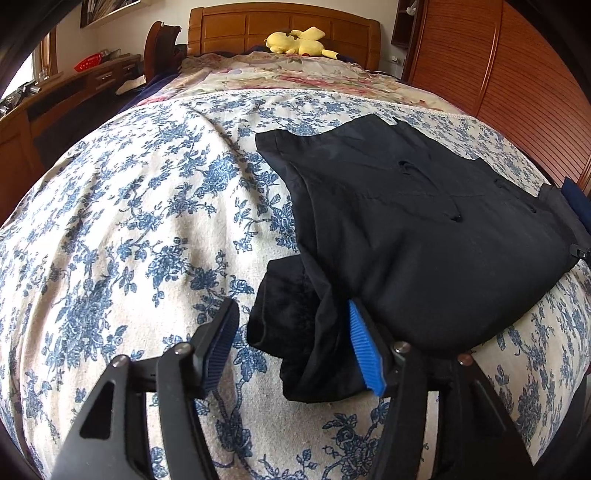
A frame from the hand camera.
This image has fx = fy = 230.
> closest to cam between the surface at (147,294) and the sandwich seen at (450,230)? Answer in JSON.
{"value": null}
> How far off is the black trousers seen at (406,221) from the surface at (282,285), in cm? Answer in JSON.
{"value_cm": 10.1}
